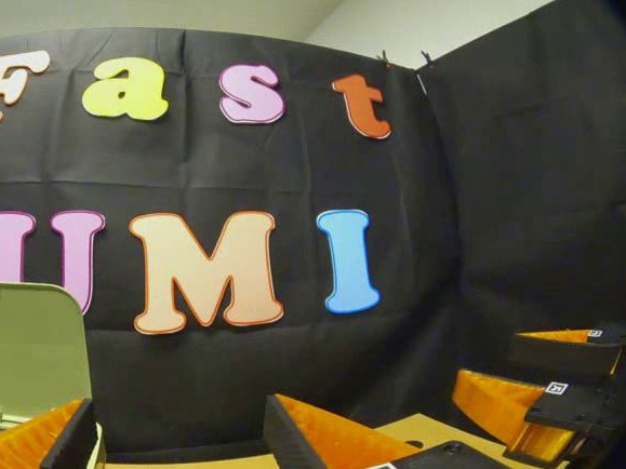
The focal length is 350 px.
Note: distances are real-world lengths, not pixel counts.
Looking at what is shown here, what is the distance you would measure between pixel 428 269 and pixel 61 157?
0.986 metres

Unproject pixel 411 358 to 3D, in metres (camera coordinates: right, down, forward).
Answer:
(0.302, 0.371, 0.874)

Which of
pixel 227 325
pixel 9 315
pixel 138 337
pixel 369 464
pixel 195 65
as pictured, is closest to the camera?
pixel 369 464

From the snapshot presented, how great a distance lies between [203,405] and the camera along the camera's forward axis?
0.650 metres

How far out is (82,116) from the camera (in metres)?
0.631

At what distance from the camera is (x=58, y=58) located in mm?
629

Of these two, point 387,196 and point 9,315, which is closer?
point 9,315

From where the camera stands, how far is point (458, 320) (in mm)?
918

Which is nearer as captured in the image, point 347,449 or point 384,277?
point 347,449

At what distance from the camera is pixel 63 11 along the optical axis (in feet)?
4.025

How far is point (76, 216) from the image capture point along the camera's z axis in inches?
22.65

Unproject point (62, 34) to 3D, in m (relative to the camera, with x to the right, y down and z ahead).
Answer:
(-0.669, -0.719, 0.653)

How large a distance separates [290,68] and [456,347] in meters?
1.041

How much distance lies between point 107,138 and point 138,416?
2.416 ft

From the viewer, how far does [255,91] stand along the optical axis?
856mm

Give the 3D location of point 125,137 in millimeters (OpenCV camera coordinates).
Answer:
(-416, -263, 673)

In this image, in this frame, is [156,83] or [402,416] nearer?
[156,83]

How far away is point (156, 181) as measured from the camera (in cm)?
68.1

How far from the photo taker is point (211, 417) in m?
0.657

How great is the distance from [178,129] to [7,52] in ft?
2.105

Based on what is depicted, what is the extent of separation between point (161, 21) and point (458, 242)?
7.044ft

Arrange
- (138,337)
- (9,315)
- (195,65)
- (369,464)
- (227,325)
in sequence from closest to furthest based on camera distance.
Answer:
(369,464), (9,315), (138,337), (227,325), (195,65)

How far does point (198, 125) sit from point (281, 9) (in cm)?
170.6
